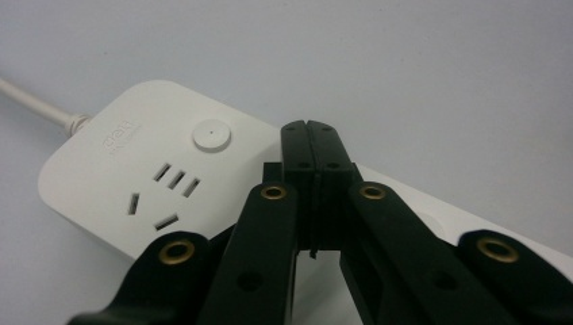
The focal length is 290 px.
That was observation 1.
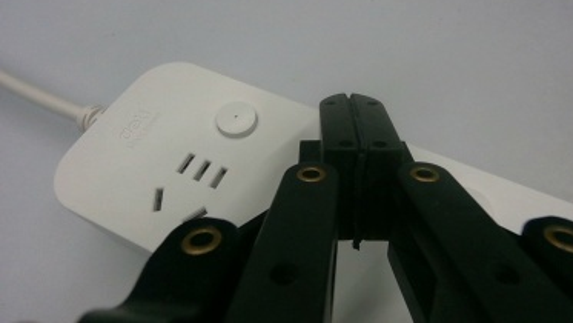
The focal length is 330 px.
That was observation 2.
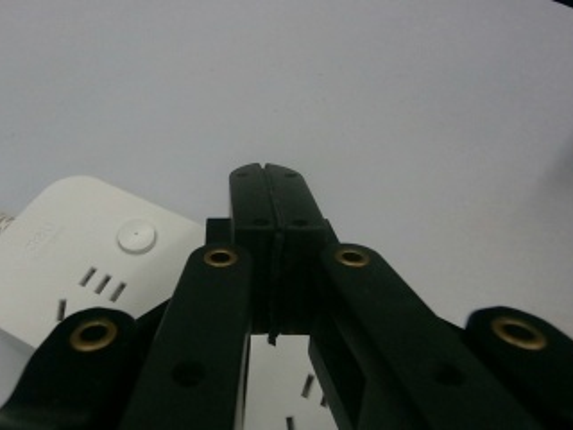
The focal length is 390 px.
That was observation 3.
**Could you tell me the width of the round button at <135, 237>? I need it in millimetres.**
15mm.

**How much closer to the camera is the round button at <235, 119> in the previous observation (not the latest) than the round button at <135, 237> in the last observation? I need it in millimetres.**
29mm.

